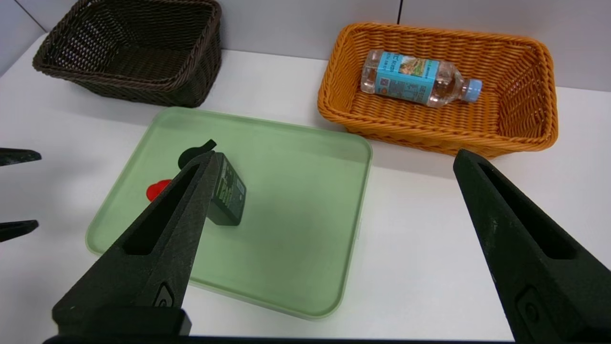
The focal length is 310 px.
measured distance the surface at column 48, row 296 to the surface at column 279, row 250 - 33 cm.
closer one (the surface at column 30, row 80, the surface at column 279, row 250) - The surface at column 279, row 250.
distance camera to the surface at column 461, row 256 - 39 cm.
viewer distance to the surface at column 559, row 181 - 42 cm.
line length the surface at column 232, row 322 to the surface at column 461, row 256 - 30 cm.
measured depth of the surface at column 232, row 322 - 38 cm.
the surface at column 200, row 300 depth value - 40 cm.
